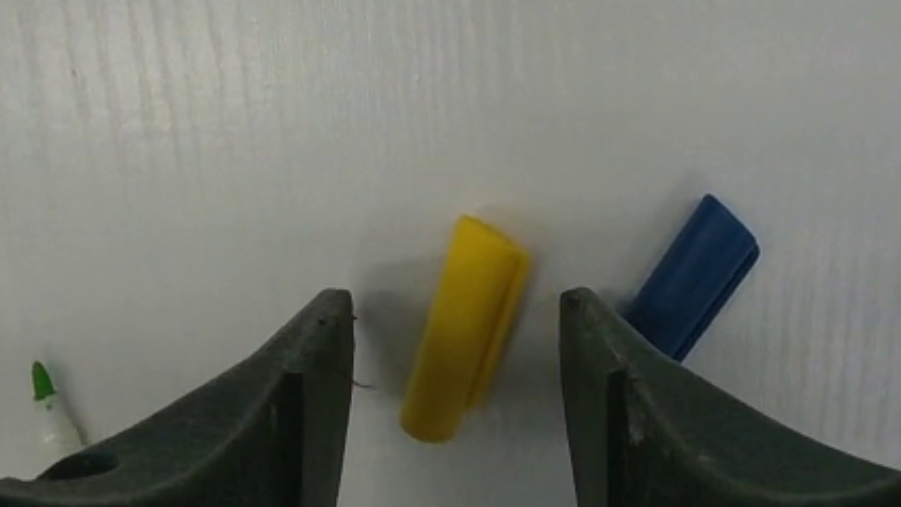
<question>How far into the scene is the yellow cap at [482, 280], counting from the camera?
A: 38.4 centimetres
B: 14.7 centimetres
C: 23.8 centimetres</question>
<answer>B</answer>
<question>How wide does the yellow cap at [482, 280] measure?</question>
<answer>1.4 centimetres</answer>
